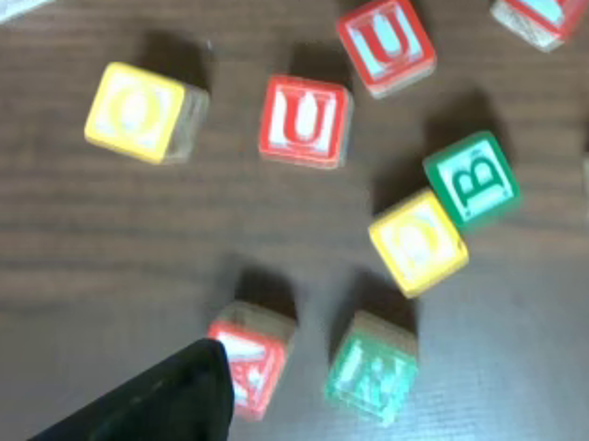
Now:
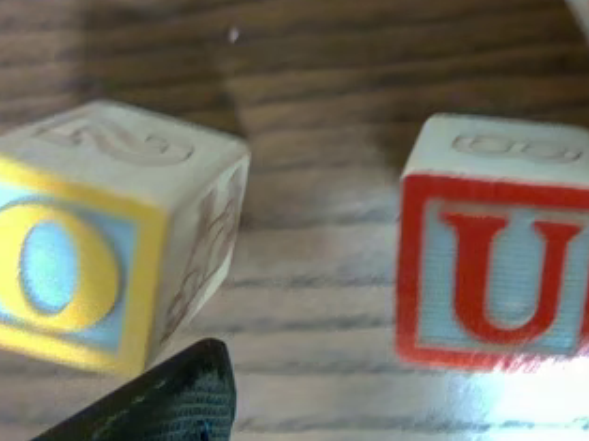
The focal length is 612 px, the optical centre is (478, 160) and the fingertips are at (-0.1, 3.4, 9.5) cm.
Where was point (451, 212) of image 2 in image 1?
[285, 90]
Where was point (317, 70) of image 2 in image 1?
[242, 61]
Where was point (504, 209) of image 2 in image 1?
[303, 89]
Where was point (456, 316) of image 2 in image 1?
[284, 133]
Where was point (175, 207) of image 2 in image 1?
[187, 91]
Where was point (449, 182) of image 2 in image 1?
[285, 78]
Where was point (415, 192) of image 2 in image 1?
[273, 83]
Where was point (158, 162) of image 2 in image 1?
[177, 84]
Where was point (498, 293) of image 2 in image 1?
[300, 124]
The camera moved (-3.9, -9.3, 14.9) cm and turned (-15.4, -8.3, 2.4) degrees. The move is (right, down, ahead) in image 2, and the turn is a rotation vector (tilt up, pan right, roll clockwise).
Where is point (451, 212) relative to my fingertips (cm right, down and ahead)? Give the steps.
Match in image 1: (285, 90)
Lens distortion: small
Corrected for the turn = (285, 90) rotated by (15.4, 8.3, -2.4) degrees = (363, -74)
Parallax in y = -74 - 212 = -286 px
Pixels from centre = -74 - 160 = -234 px
Depth = (focal length * move down - pixels from centre * move ahead) / parallax = (612 * (-9.3) - (-234) * 14.9) / (-286) = (-5691.6 - (-3486.6)) / (-286) = -2205 / (-286) = 7.7 cm
Right of the camera = (x - centre x) * depth / focal length = (451 - 478) * 7.7 / 612 = -0.3 cm
Down from the camera = (y - centre y) * depth / focal length = (212 - 160) * 7.7 / 612 = 0.7 cm
From the fingertips = (right, down, depth) - fingertips = (-0.3, 0.7, 7.7) - (-0.1, 3.4, 9.5) = (-0.2, -2.7, -1.8) cm
Between the fingers? no
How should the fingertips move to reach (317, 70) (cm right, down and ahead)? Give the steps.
Match in image 1: (242, 61)
Lens distortion: small
Corrected for the turn = (242, 61) rotated by (15.4, 8.3, -2.4) degrees = (317, -102)
Parallax in y = -102 - 70 = -172 px
Pixels from centre = -102 - 160 = -262 px
Depth = (focal length * move down - pixels from centre * move ahead) / parallax = (612 * (-9.3) - (-262) * 14.9) / (-172) = (-5691.6 - (-3903.8)) / (-172) = -1787.8 / (-172) = 10.4 cm
Right of the camera = (x - centre x) * depth / focal length = (317 - 478) * 10.4 / 612 = -2.7 cm
Down from the camera = (y - centre y) * depth / focal length = (70 - 160) * 10.4 / 612 = -1.5 cm
From the fingertips = (right, down, depth) - fingertips = (-2.7, -1.5, 10.4) - (-0.1, 3.4, 9.5) = (-2.6, -4.9, 0.9) cm
Between the fingers? no
